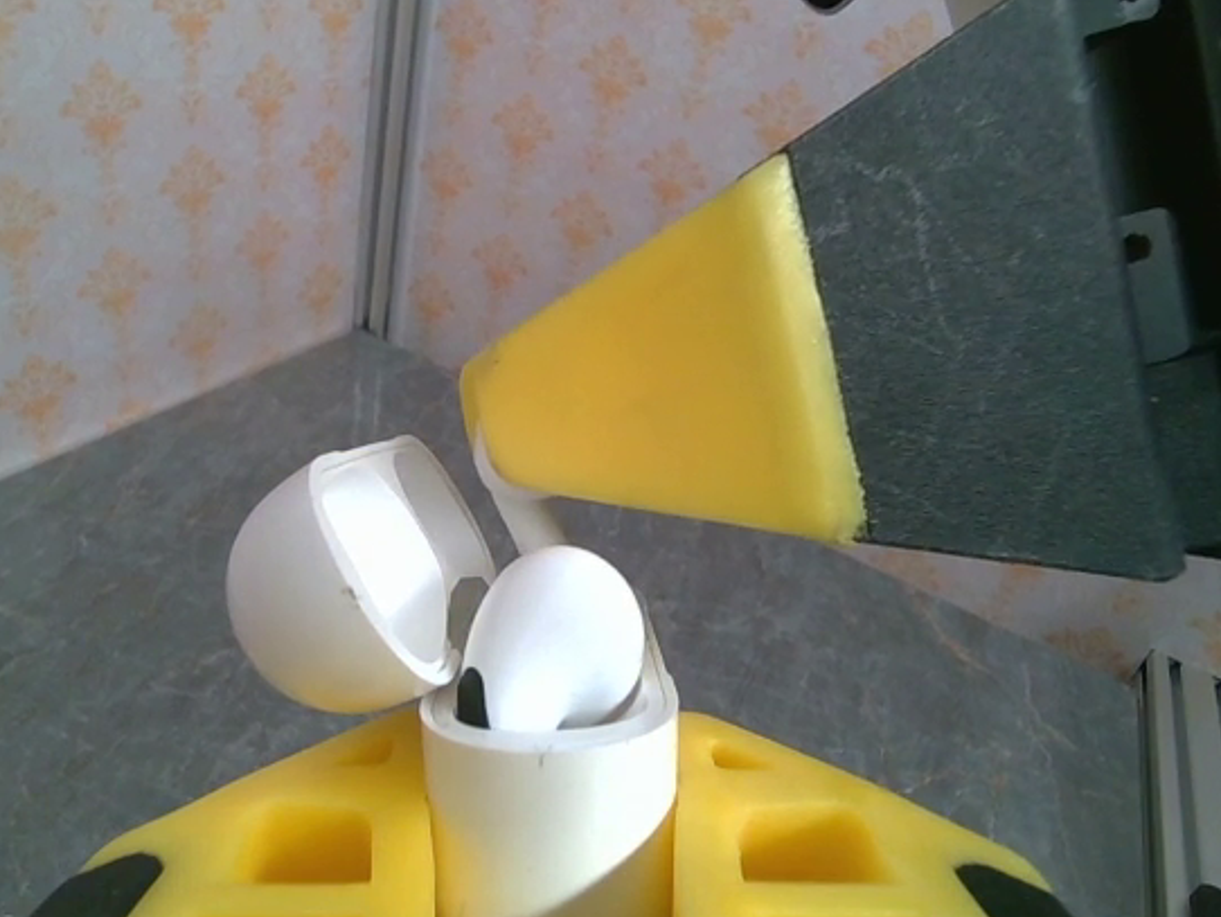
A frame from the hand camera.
Question: If the robot pushed the lid sideways toward the white earbud near (x=557, y=634), would it push to the left or right, as seen by the camera?
Answer: right

Question: If the lid and the white earbud near (x=557, y=634) exchange spots in this image, where does the white earbud near (x=557, y=634) sit relative to the lid, right or left?
Answer: left

